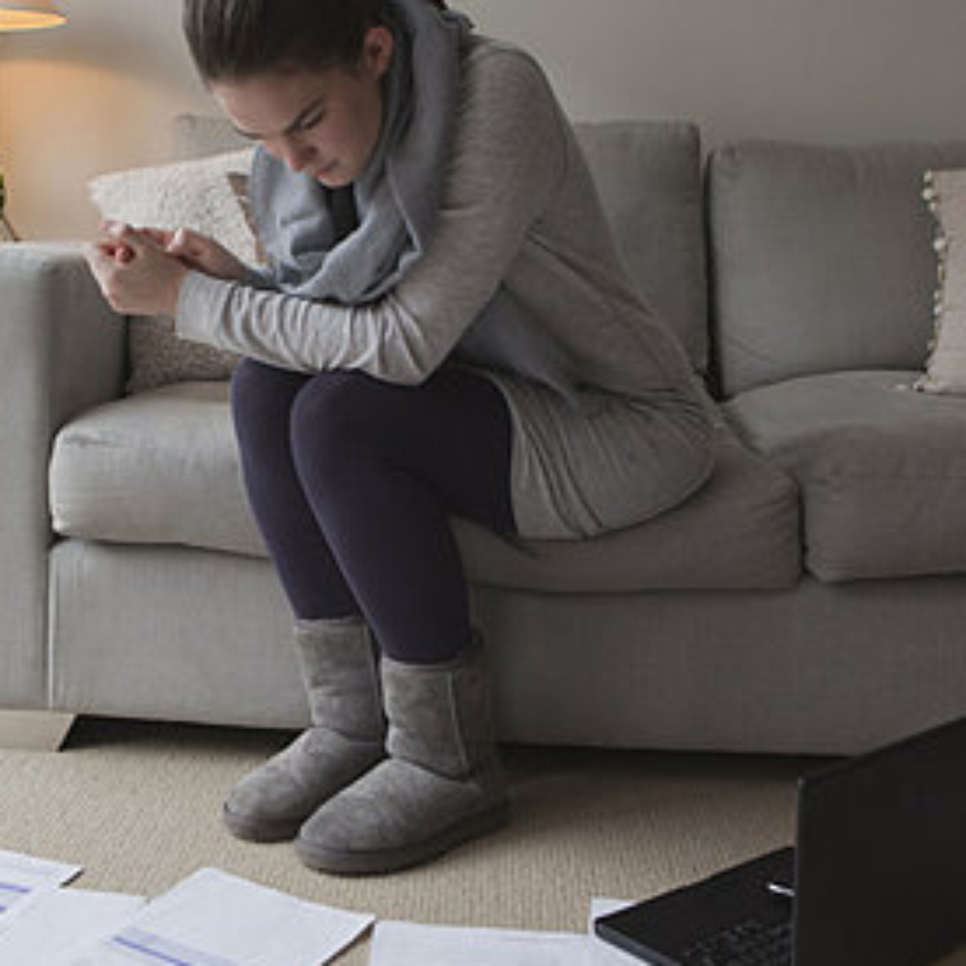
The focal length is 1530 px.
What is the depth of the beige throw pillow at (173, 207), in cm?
219.0
